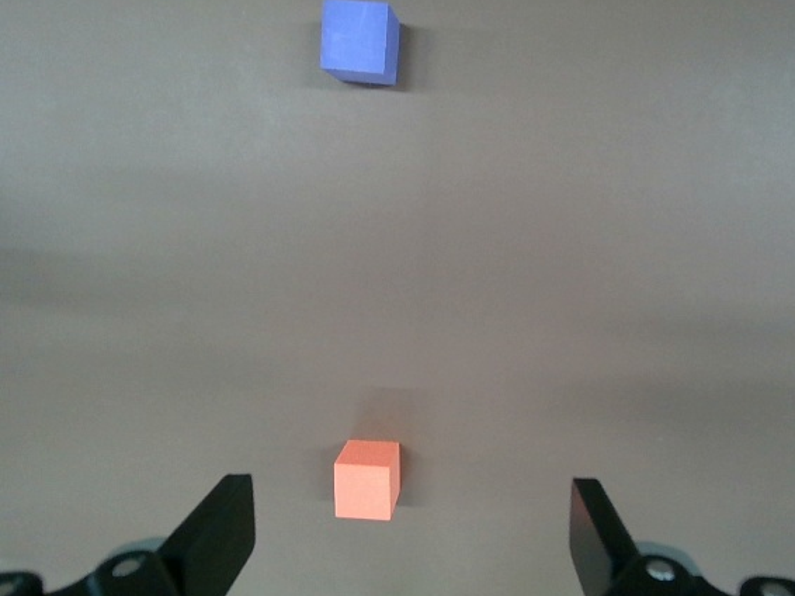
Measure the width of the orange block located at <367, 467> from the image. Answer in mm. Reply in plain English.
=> The orange block located at <367, 467> measures 70 millimetres across.
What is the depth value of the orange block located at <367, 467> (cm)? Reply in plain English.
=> The z-distance from the camera to the orange block located at <367, 467> is 57.5 centimetres.
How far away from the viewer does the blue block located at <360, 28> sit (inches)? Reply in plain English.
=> The blue block located at <360, 28> sits 19.0 inches from the camera.
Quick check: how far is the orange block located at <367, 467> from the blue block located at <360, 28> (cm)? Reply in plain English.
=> The distance separating the orange block located at <367, 467> and the blue block located at <360, 28> is roughly 43.1 centimetres.
